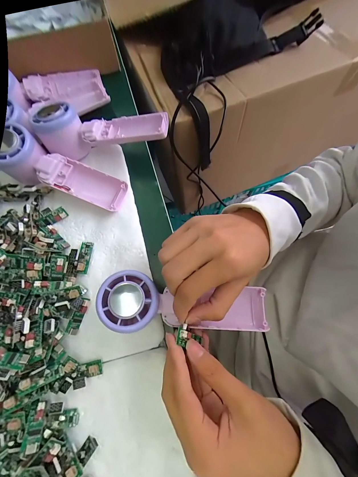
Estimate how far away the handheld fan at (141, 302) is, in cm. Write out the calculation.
Opposite edges: (95, 301), (263, 300)
Physical size: about 16.7 cm
Size in pixels = sqrt((263 - 95)^2 + (301 - 300)^2) = 168 px
Focal length: about 220 px
Depth = focal length * physical size / size in pixels = 220 * 16.7 / 168 = 21.9 cm
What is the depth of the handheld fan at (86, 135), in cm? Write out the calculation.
Opposite edges: (29, 120), (167, 134)
Physical size: about 17.3 cm
Size in pixels = sqrt((167 - 29)^2 + (134 - 120)^2) = 139 px
Depth = focal length * physical size / size in pixels = 220 * 17.3 / 139 = 27.4 cm
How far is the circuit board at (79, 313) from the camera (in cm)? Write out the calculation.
Opposite edges: (82, 297), (71, 334)
Physical size: about 4.3 cm
Size in pixels = sqrt((82 - 71)^2 + (334 - 297)^2) = 39 px
Depth = focal length * physical size / size in pixels = 220 * 4.3 / 39 = 24.3 cm
